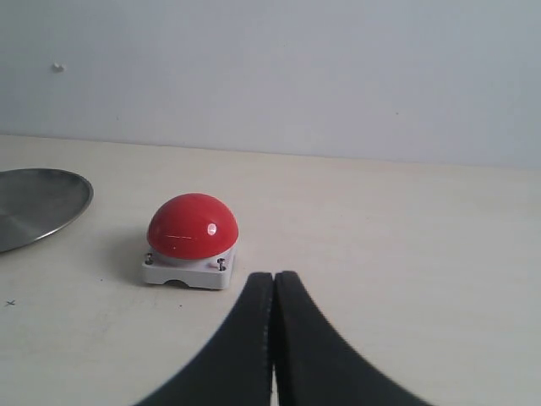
1. What distance is there between the red button at (194, 227) and the silver plate at (42, 200) in centimeters? Use a full sentence.
The red button at (194, 227) and the silver plate at (42, 200) sit about 27.4 centimetres from each other.
2. Could a parallel gripper set to 20 centimetres close around the red button? Return a boolean.
true
3. Camera distance of the red button in centimeters? Use a full sentence.
From the lens, the red button is about 38.8 centimetres away.
